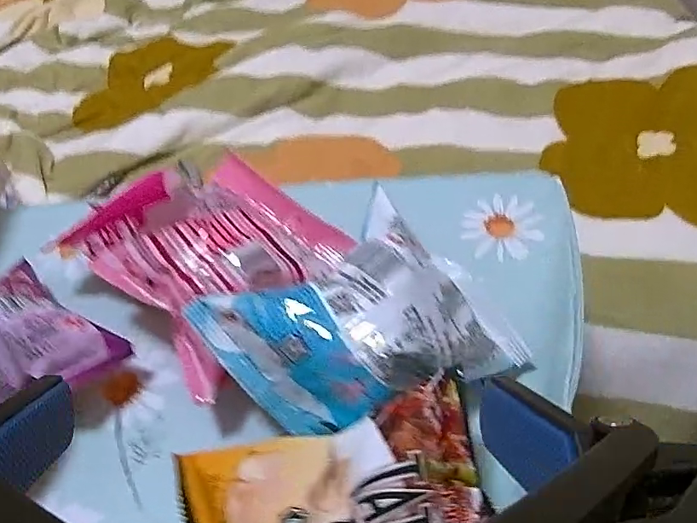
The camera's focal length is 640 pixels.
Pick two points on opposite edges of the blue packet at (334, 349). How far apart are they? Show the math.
True size ≈ 10.6 cm
Edges: (254, 398), (452, 278)
Apparent size = √((452 - 254)² + (398 - 278)²) = 232 px
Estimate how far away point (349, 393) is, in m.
0.258
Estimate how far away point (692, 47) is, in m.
0.684
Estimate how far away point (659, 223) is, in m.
0.559
